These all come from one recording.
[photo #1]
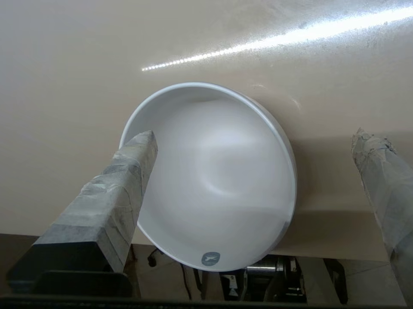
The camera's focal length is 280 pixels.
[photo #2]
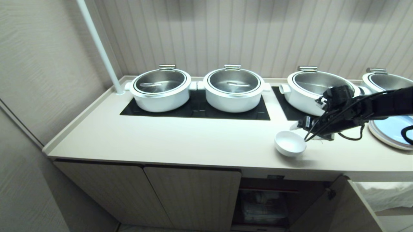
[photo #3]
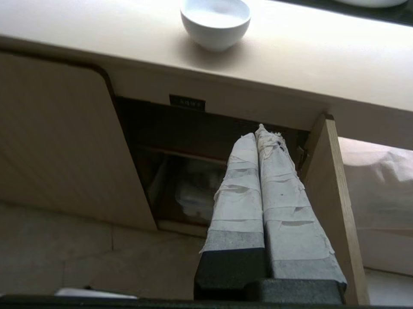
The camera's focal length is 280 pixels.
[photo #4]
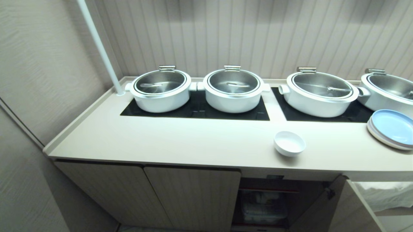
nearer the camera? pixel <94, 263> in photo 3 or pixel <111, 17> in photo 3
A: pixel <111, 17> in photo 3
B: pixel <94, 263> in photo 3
A
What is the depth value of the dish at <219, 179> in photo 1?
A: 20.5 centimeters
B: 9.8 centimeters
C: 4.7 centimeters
A
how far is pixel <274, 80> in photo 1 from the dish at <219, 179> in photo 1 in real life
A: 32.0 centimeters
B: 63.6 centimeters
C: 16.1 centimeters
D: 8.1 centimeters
D
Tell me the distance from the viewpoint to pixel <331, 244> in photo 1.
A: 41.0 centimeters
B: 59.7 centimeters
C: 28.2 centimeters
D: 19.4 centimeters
D
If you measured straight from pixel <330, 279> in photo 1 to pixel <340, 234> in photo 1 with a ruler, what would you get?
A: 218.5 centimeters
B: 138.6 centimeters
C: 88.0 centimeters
C
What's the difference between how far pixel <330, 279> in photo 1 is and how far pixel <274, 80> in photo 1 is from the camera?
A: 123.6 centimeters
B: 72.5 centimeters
B
